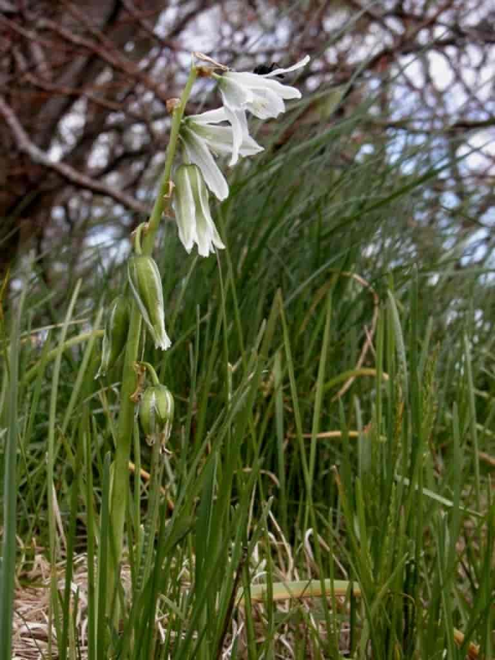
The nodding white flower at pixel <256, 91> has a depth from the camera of 16.4 inches.
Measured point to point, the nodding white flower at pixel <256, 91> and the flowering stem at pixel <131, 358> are 3.6 inches apart.
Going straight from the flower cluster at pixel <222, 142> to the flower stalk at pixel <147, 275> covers 2.0 inches.
